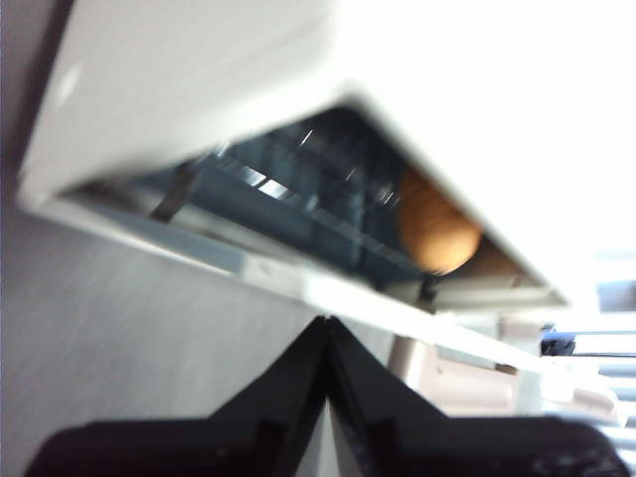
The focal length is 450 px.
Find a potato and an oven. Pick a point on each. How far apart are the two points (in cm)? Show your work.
Potato: pixel (433, 224), depth ≈ 29.1 cm
Oven: pixel (178, 90), depth ≈ 13.2 cm
Gap in the image plane ≈ 11.8 cm
Depth gap = 29.1 − 13.2 = 15.9 cm
Straight-line distance = √(gap in the image plane² + depth gap²) = √(11.8² + 15.9²) = 19.8 cm
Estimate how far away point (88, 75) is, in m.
0.181
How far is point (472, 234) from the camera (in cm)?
29.4
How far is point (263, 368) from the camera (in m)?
0.350
